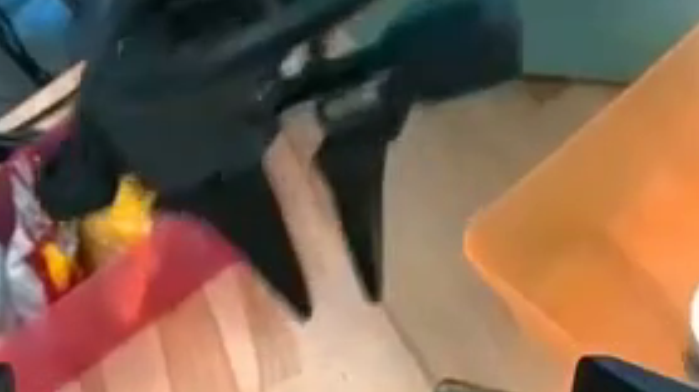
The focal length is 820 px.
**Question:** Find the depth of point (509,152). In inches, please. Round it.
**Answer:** Approximately 20in.

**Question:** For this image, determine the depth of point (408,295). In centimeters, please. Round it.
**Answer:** Around 48cm.

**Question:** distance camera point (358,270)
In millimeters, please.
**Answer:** Approximately 319mm.

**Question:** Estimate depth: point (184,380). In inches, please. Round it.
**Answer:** Maybe 20in.

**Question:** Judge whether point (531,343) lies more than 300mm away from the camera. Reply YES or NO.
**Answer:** YES.

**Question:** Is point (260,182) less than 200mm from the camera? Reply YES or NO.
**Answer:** NO.

